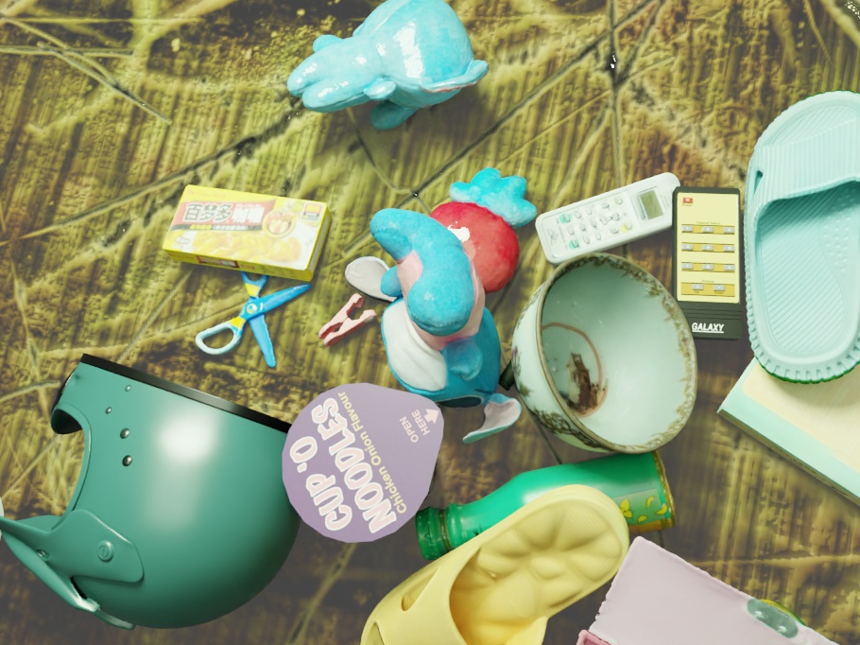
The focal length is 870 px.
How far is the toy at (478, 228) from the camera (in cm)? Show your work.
Endpoints: (452, 184), (515, 271)
True span ≈ 9.9 cm
Span in pixels = sqrt((515 - 452)^2 + (271 - 184)^2) = 107 px
Distance from the camera = focal length * true span / span in pixels = 870 * 9.9 / 107 = 80.5 cm
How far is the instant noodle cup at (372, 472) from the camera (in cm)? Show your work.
Endpoints: (282, 460), (436, 460)
True span ≈ 13.0 cm
Span in pixels = 436 - 282 = 154 px
Distance from the camera = focal length * true span / span in pixels = 870 * 13.0 / 154 = 73.4 cm
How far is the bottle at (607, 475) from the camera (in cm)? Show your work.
Endpoints: (414, 521), (670, 488)
True span ≈ 21.4 cm
Span in pixels = sqrt((670 - 414)^2 + (521 - 488)^2) = 258 px
Distance from the camera = focal length * true span / span in pixels = 870 * 21.4 / 258 = 72.2 cm
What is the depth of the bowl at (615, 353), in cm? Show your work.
Endpoints: (601, 252), (601, 452)
True span ≈ 16.2 cm
Span in pixels = 452 - 252 = 200 px
Distance from the camera = focal length * true span / span in pixels = 870 * 16.2 / 200 = 70.5 cm
